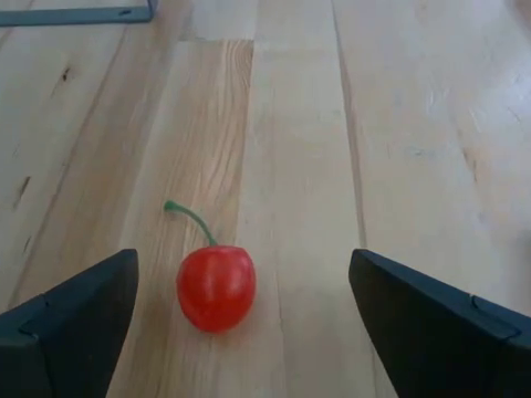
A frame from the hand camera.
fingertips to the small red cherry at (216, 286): 1.3 cm
